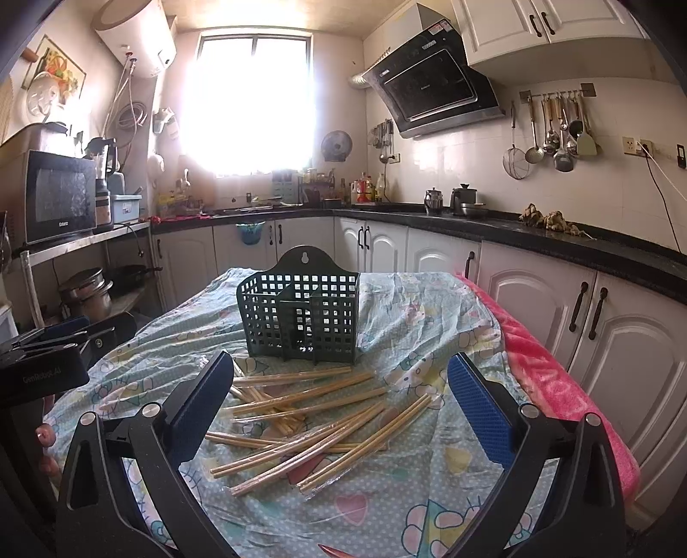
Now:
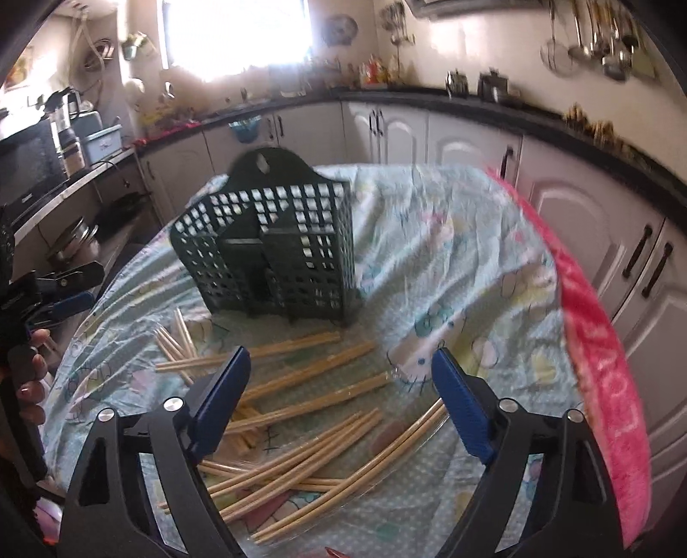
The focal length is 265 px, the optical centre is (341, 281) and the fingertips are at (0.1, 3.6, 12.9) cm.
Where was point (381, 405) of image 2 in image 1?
[383, 401]
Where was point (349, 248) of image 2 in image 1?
[356, 319]
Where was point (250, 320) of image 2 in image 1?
[284, 362]
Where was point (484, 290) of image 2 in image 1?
[446, 342]
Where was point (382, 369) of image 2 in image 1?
[381, 385]
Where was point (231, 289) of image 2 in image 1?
[274, 337]
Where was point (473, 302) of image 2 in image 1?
[438, 349]
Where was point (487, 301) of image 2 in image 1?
[448, 349]
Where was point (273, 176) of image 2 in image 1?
[309, 266]
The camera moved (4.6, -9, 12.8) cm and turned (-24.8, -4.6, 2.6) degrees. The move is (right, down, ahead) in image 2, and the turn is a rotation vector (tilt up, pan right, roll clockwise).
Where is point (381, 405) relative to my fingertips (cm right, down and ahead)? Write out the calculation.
In image 1: (383, 401)
Lens distortion: small
Without the rotation = (383, 401) rotated by (24.8, 4.6, -2.6) degrees = (403, 278)
Shift in y = 278 − 405 = -127 px
Pixels from centre = 278 − 281 = -3 px
Depth = (focal length × move down − pixels from centre × move ahead) / shift = (265 × (-9) − (-3) × 12.8) / (-127) = (-2385 − (-38.4)) / (-127) = -2346.6 / (-127) = 18.5 cm
Right of the camera ≈ 3.1 cm
Down from the camera ≈ 9.6 cm
From the fingertips = (right, down, depth) − fingertips = (3.1, 9.6, 18.5) − (0.1, 3.6, 12.9) = (3.0, 6.0, 5.6) cm
Between the fingers? no
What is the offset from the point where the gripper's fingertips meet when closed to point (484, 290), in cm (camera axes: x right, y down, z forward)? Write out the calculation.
In image 1: (446, 342)
Lens distortion: too large to triangulate
Depth by eye ≈ 25.3 cm
Right of the camera ≈ 15.4 cm
Down from the camera ≈ 0.9 cm
From the fingertips = (right, down, depth) − fingertips = (15.4, 0.9, 25.3) − (0.1, 3.6, 12.9) = (15.3, -2.7, 12.4) cm
Between the fingers? no
